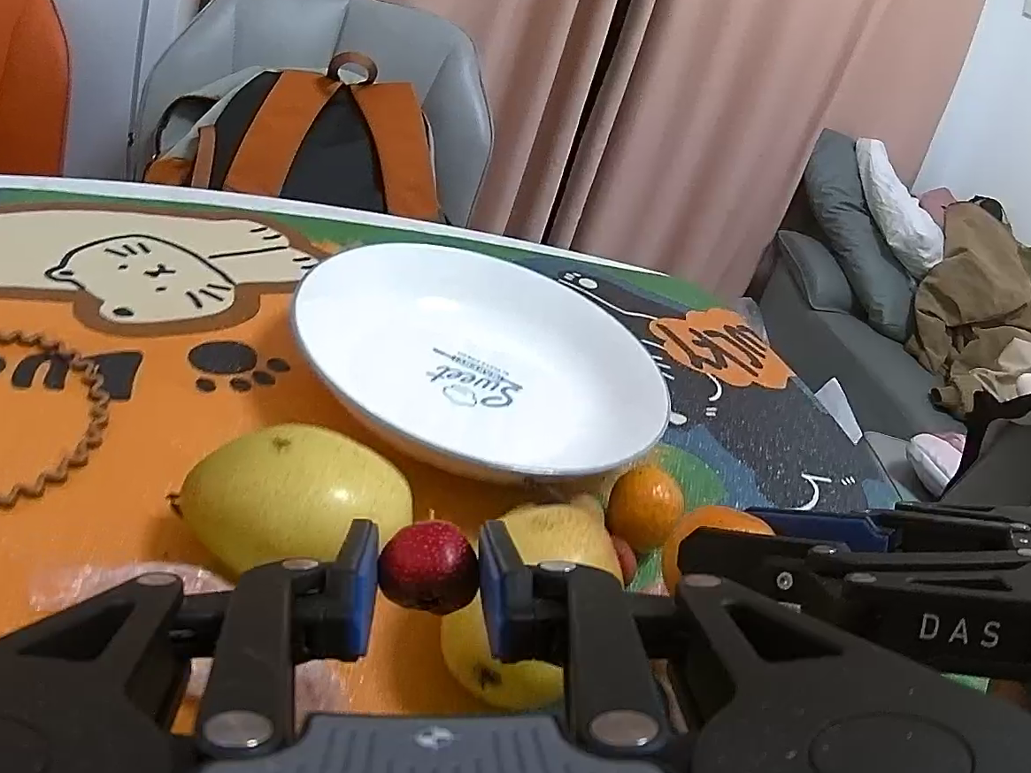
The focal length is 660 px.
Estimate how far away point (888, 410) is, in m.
1.436
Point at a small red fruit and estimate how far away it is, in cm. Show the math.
Position in the image: (427, 567)
Opposite edges: (419, 610), (440, 521)
Apparent size = √((440 - 419)² + (610 - 521)²) = 91 px
Actual size ≈ 1.9 cm
Depth = focal length · actual size / apparent size = 660 · 1.9 / 91 = 13.8 cm
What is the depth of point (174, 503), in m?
0.237
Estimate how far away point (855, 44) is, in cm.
156.5
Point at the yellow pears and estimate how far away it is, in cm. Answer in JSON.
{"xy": [297, 499], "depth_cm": 20.7}
